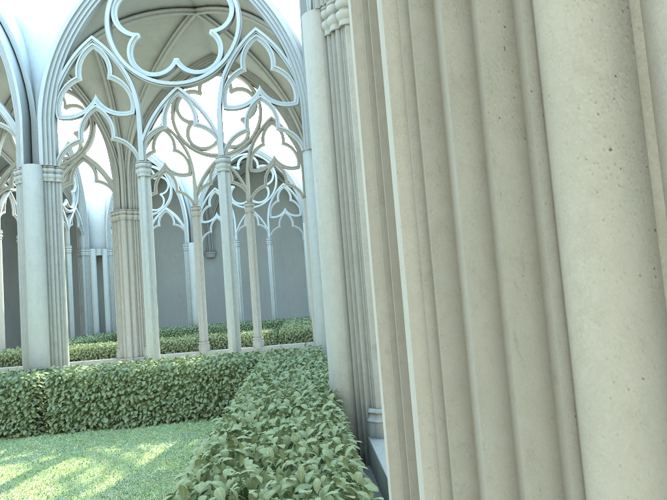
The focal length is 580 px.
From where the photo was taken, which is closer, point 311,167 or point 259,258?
point 311,167

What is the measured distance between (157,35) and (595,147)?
13.2 meters

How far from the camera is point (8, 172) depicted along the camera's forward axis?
543 inches

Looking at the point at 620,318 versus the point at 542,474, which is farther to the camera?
the point at 542,474

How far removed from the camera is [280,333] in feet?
46.3

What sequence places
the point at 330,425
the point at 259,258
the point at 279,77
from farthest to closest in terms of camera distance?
the point at 259,258 → the point at 279,77 → the point at 330,425

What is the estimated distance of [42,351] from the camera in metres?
8.76

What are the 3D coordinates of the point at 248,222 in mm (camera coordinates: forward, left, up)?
(13944, 2052, 653)

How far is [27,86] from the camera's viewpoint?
940cm

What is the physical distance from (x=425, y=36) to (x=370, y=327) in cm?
363

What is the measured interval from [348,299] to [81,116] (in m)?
6.80

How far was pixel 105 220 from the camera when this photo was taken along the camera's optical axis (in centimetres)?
2230

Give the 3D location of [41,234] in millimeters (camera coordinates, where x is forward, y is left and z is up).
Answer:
(8941, 4522, 247)

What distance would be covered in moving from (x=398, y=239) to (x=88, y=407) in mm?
8288

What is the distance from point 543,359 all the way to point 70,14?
10394 millimetres

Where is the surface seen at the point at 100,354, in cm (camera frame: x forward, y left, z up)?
(1402, 565, -254)

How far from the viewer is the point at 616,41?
2.42 feet

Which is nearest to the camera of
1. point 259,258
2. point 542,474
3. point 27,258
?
point 542,474

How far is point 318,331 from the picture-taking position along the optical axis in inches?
363

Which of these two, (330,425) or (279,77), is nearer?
(330,425)

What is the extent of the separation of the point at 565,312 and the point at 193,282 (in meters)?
21.8

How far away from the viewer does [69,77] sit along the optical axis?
508 inches

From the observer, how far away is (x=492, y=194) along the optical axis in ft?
2.73
